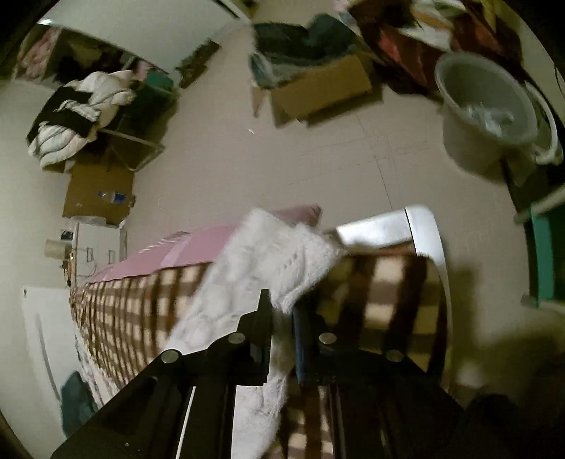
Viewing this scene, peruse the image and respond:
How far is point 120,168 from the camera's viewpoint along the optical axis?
1.26 meters

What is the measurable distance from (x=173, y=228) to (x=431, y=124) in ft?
3.20

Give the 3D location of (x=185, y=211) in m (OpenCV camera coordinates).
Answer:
(-0.390, -0.119, 0.808)

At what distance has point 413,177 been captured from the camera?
40.2 cm

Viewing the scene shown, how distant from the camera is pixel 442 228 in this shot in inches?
14.22

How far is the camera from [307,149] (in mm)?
552

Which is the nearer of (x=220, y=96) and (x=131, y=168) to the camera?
(x=220, y=96)

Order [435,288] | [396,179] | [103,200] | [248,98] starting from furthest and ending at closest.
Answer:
[103,200], [248,98], [396,179], [435,288]

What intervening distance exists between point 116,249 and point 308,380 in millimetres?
1682

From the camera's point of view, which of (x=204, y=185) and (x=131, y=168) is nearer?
(x=204, y=185)

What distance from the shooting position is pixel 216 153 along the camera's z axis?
754 mm

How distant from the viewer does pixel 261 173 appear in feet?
2.04

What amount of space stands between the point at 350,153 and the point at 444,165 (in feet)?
0.76

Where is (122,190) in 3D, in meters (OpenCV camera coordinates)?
(-1.206, -0.383, 1.278)

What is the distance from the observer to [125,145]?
1272 millimetres

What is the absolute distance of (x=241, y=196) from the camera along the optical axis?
65.2 centimetres

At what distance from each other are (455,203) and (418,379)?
44.8cm

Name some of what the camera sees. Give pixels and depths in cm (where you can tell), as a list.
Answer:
- brown checked blanket [141, 307]: 21.2 cm
- grey bucket [484, 109]
- teal stool [547, 254]
